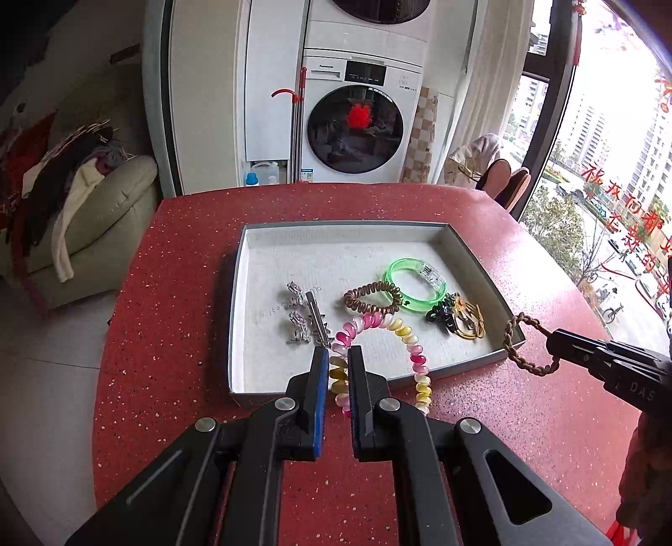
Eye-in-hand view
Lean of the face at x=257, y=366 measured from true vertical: 89°
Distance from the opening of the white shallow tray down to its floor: 2.9 centimetres
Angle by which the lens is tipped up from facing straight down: 46°
